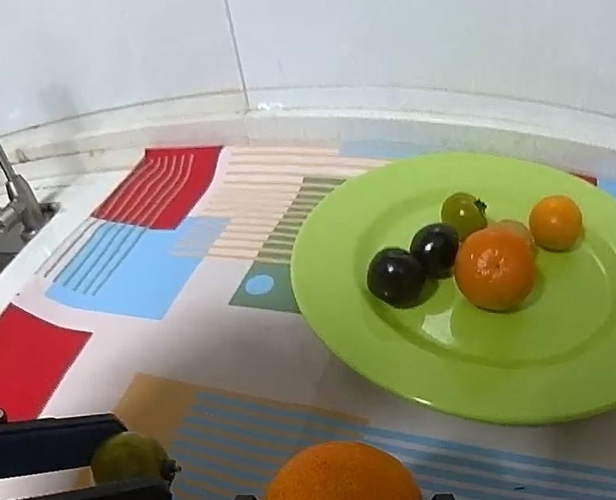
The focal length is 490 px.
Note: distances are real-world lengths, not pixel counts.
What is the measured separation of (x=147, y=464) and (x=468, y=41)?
0.313 m

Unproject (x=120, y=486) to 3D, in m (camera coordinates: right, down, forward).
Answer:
(-0.053, 0.061, 0.115)

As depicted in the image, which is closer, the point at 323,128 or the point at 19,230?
the point at 323,128

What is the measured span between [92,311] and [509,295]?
0.244 metres

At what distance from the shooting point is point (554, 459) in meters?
0.167

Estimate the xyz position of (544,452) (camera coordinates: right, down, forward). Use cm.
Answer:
(9.8, 7.9, 17.1)

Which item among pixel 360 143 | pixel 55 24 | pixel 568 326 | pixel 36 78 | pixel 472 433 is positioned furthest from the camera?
pixel 36 78

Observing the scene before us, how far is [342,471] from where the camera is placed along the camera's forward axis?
0.099m

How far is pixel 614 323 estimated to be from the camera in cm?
20.7

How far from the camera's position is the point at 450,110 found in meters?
0.337

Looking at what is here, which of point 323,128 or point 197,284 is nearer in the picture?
point 197,284

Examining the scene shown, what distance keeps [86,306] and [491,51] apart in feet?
1.038

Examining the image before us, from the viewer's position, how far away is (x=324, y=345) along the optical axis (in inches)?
9.31

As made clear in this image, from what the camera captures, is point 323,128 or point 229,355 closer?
point 229,355

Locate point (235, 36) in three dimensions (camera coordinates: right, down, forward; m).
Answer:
(-0.058, -0.172, 0.360)

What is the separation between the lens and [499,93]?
1.042 feet

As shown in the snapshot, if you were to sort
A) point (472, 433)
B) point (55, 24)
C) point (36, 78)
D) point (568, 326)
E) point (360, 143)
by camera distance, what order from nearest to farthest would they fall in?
1. point (472, 433)
2. point (568, 326)
3. point (360, 143)
4. point (55, 24)
5. point (36, 78)

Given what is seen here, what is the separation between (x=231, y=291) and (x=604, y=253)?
0.720 ft

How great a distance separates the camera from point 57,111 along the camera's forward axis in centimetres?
46.3

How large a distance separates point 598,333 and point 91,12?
45.5cm

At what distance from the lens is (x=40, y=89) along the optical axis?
449 mm

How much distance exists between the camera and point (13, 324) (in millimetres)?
282

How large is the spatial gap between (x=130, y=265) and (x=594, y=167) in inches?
12.98
